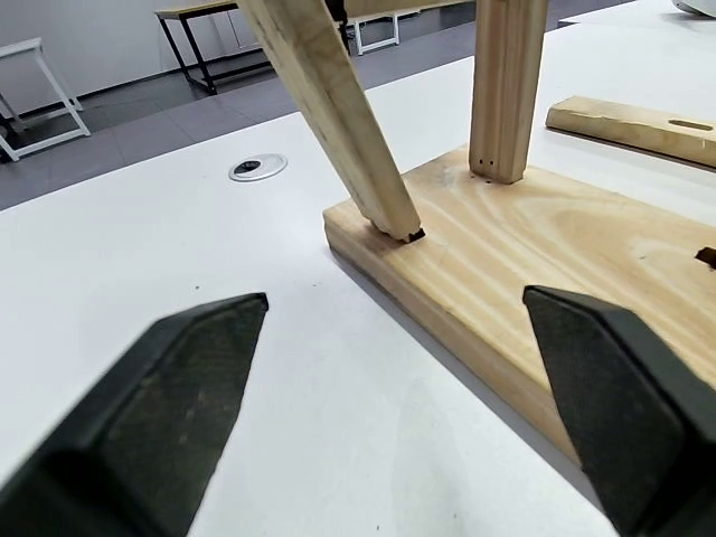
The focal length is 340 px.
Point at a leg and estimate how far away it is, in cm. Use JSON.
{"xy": [510, 25], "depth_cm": 17.9}
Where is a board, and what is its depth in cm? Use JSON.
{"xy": [550, 229], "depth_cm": 19.0}
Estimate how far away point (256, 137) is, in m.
0.408
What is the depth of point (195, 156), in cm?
38.9
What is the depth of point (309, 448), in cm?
14.6
